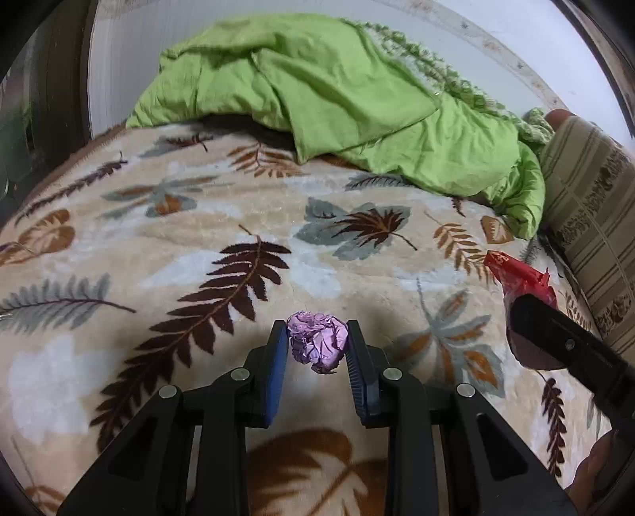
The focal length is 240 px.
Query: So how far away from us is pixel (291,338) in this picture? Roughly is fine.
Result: Roughly 11 cm from the viewpoint.
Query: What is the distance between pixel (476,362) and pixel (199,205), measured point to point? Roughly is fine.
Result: I'd say 33 cm.
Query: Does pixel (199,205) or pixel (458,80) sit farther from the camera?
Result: Pixel (458,80) is deeper.
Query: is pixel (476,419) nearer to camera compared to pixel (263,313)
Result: yes
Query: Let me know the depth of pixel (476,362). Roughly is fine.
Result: About 18 cm from the camera.
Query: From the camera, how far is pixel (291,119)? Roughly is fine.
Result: 34 cm from the camera.
